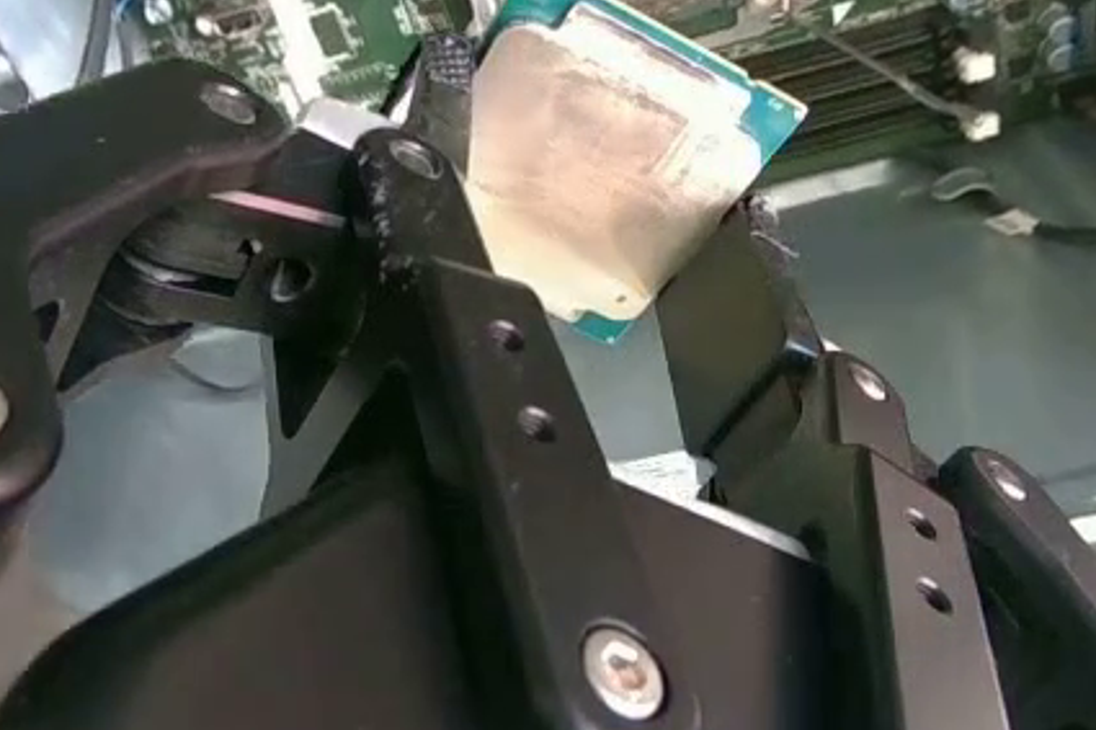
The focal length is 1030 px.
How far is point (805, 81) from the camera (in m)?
0.305
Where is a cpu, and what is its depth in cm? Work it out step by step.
Location: (602, 161)
Endpoints: (471, 91), (713, 229)
Size in the image = √((713 − 471)² + (229 − 91)²) = 279 px
True size ≈ 4.1 cm
Distance from the camera = focal length × true size / size in the image = 1030 × 4.1 / 279 = 15.1 cm
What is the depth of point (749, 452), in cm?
12.3
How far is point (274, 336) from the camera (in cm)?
10.8
